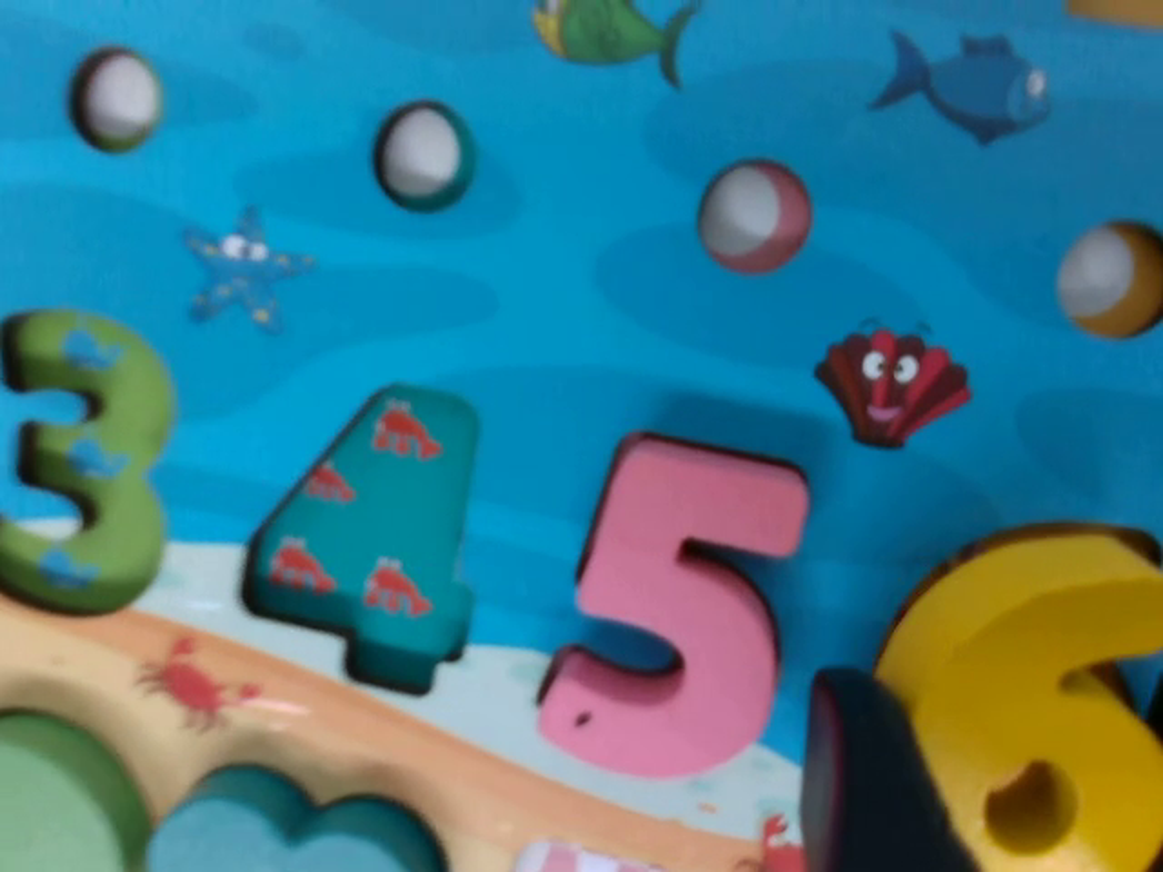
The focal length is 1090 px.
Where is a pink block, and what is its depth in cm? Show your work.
Position in the image: (680, 722)
Edges: (636, 775), (731, 455)
Apparent size = sqrt((731 - 636)^2 + (775 - 455)^2) = 334 px
True size: about 3.9 cm
Distance = focal length * true size / apparent size = 1090 * 3.9 / 334 = 12.7 cm
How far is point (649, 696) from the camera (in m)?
0.128
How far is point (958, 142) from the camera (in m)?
0.118
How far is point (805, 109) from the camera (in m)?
0.120
